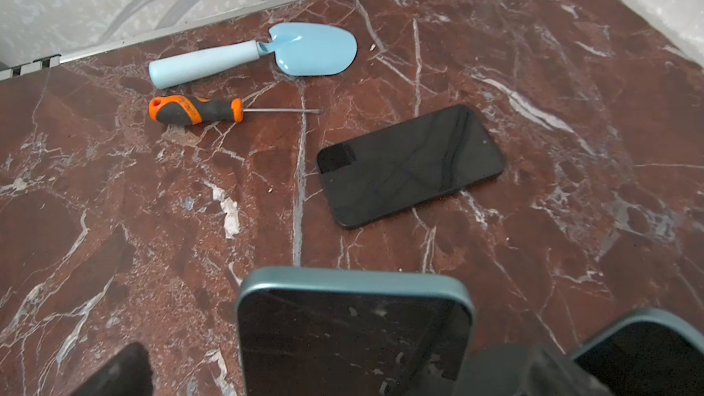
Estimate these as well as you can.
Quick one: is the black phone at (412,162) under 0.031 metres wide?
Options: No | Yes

No

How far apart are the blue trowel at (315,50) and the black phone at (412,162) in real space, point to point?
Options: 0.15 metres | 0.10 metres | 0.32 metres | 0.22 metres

0.15 metres

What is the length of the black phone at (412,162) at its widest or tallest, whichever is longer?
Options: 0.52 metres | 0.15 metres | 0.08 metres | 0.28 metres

0.15 metres

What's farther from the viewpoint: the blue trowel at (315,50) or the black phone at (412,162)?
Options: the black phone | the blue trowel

the blue trowel

